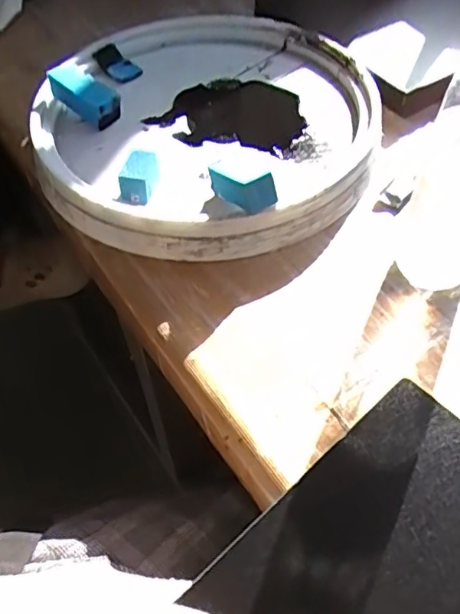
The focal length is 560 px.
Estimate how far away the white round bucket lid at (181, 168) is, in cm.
47.4
